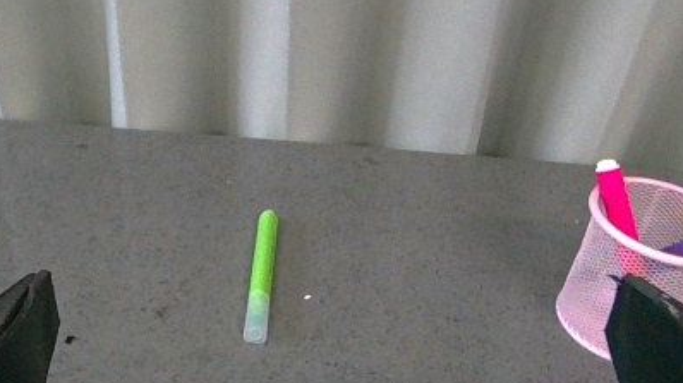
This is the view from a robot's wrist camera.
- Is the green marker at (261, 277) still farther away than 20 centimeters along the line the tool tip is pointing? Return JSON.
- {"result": true}
